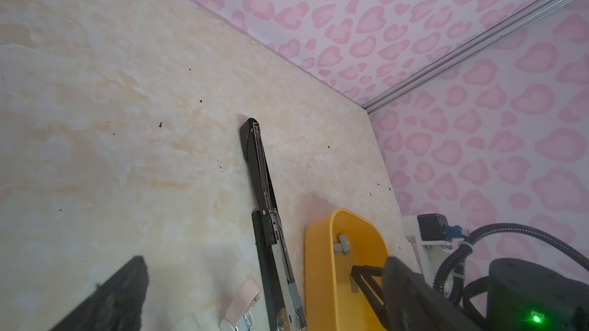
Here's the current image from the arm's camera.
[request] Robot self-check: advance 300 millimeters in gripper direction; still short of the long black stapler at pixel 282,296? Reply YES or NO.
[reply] NO
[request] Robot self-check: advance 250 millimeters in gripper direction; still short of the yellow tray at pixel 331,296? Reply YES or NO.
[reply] NO
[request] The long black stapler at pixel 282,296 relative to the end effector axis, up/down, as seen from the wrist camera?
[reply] down by 235 millimeters
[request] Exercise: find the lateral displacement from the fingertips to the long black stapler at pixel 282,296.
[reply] right by 29 millimeters
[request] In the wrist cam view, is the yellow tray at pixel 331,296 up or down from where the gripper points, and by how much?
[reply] down by 229 millimeters
